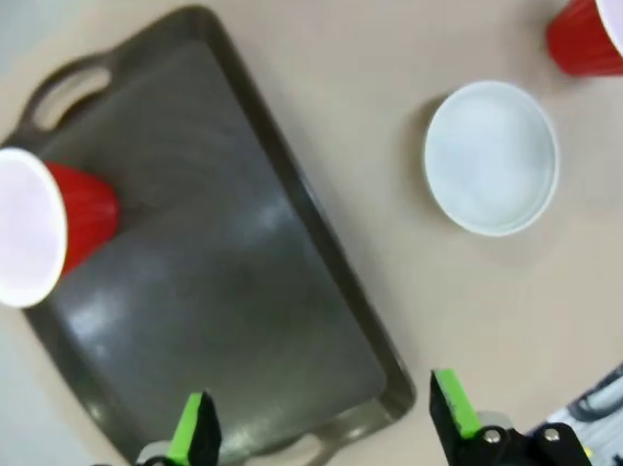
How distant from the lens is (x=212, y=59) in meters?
0.284

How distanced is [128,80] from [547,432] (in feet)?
1.111

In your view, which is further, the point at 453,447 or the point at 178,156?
the point at 178,156

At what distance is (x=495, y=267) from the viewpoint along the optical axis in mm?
346

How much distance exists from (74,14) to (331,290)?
328 millimetres

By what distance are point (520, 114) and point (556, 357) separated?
0.893ft

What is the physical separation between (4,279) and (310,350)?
0.813 feet

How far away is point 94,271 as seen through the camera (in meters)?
0.302

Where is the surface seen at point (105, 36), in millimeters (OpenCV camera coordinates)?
(-170, -165, 271)

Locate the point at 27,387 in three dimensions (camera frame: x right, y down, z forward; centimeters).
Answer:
(-29.3, 16.1, 31.5)

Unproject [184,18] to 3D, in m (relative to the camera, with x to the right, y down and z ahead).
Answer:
(-0.101, -0.174, 0.276)

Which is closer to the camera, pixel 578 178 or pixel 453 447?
pixel 453 447

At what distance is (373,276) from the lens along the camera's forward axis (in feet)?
1.083

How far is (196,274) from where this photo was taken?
311mm

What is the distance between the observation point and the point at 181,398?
1.074 feet

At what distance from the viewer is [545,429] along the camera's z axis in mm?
83

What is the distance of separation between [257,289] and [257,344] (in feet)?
0.161

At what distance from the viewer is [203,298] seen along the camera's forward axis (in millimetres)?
315

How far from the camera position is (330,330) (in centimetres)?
32.8

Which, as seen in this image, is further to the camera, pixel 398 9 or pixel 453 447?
pixel 398 9

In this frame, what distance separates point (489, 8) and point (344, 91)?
173mm
